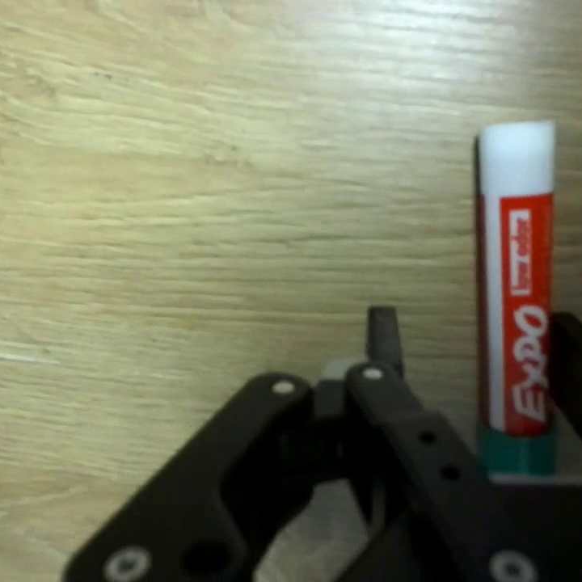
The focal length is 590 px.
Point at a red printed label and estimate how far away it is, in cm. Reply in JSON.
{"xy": [525, 211], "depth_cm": 15.4}
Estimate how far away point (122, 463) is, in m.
0.195
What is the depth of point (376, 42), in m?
0.157
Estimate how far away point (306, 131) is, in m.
0.165
